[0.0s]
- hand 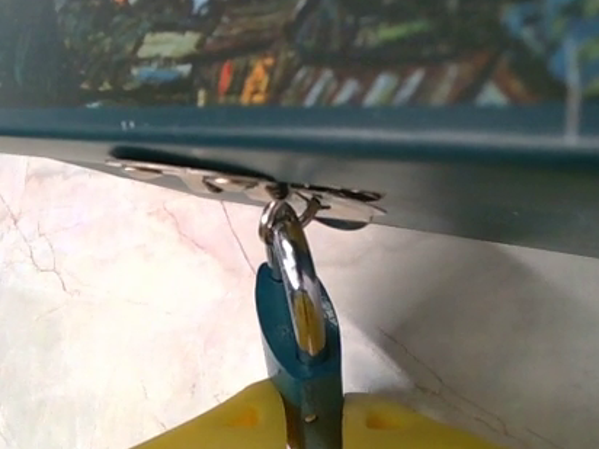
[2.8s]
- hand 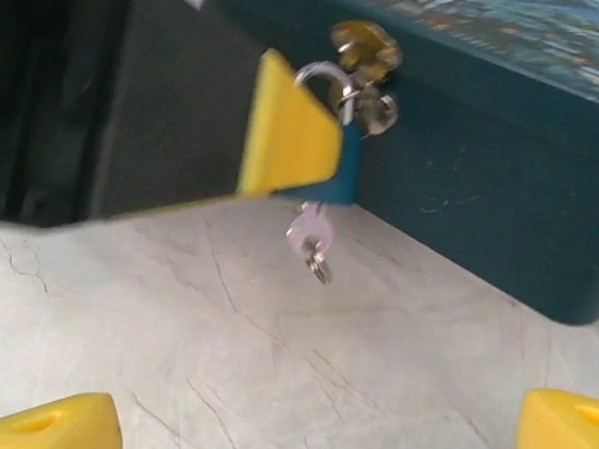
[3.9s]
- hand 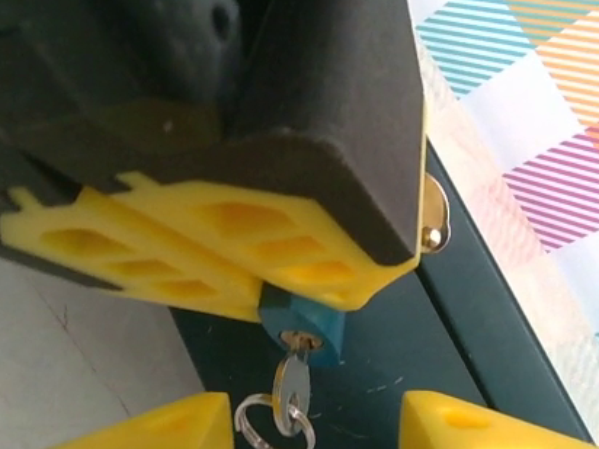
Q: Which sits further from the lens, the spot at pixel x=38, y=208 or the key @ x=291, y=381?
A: the key @ x=291, y=381
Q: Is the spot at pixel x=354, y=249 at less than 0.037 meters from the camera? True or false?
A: false
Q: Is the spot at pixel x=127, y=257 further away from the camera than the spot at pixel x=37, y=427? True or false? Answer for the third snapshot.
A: false
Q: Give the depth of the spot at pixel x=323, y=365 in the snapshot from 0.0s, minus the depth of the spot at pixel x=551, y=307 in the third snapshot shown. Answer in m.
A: -0.399 meters
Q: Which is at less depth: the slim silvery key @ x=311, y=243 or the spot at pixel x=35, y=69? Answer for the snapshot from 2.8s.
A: the spot at pixel x=35, y=69
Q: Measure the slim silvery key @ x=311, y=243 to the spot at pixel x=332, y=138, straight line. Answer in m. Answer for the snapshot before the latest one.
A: approximately 0.032 meters
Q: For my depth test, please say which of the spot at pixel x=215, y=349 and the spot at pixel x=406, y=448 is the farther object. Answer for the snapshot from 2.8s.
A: the spot at pixel x=215, y=349
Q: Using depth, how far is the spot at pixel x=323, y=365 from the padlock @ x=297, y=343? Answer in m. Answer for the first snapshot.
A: approximately 0.005 meters
